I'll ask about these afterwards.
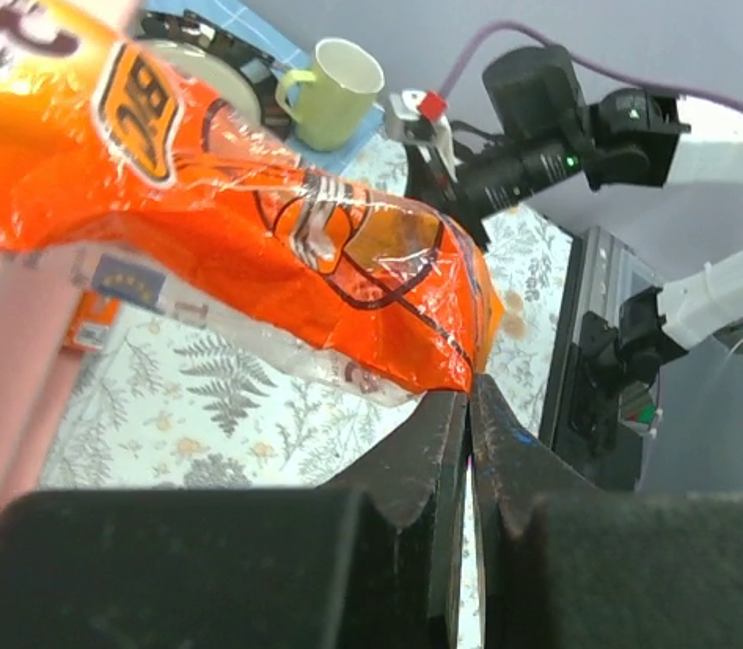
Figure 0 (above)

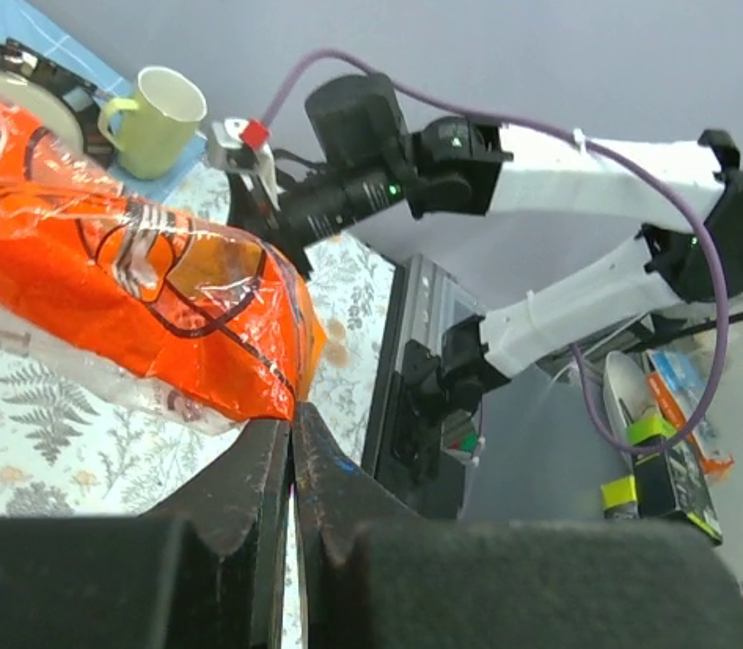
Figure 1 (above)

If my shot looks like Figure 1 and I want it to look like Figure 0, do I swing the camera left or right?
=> left
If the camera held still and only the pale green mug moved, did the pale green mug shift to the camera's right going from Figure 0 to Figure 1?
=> no
